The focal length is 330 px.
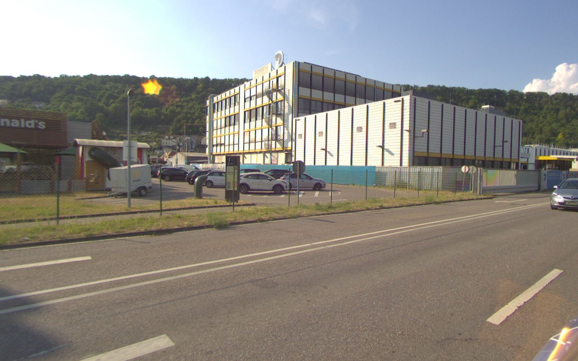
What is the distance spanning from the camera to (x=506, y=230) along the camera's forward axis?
894cm

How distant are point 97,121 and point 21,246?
29.5 metres

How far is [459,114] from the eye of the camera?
1523 inches

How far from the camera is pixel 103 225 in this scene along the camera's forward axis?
8.36m

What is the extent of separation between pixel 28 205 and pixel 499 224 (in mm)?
17243

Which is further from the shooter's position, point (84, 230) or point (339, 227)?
point (339, 227)

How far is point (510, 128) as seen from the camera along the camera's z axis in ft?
150

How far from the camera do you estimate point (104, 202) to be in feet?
55.8

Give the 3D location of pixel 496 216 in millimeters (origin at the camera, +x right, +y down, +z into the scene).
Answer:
(7516, 1257, 11928)

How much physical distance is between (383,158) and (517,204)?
2082 cm

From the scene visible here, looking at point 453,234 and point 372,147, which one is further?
point 372,147

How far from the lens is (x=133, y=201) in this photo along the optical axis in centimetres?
1763

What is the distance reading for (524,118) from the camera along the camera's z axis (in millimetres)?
48210

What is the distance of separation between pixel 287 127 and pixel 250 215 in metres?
43.7

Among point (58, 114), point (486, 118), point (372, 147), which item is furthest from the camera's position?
point (486, 118)

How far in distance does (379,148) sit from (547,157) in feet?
193

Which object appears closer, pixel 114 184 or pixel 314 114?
pixel 114 184

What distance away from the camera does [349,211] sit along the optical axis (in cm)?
1289

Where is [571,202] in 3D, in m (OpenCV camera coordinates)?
(12.53, 0.96, 14.53)

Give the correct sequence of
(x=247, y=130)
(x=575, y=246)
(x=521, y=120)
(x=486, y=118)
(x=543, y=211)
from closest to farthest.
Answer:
1. (x=575, y=246)
2. (x=543, y=211)
3. (x=486, y=118)
4. (x=521, y=120)
5. (x=247, y=130)

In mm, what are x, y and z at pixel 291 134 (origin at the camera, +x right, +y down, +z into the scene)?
(434, -6981, 52368)

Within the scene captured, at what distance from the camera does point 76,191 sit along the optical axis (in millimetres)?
21072

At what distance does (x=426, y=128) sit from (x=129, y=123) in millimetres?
28002
